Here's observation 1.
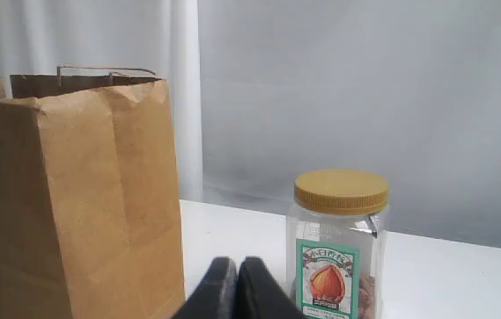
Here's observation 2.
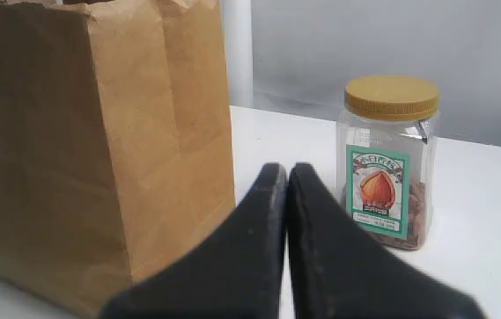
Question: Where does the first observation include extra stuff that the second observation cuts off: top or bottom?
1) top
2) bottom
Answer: 1

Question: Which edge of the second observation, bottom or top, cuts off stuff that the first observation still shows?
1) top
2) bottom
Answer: 1

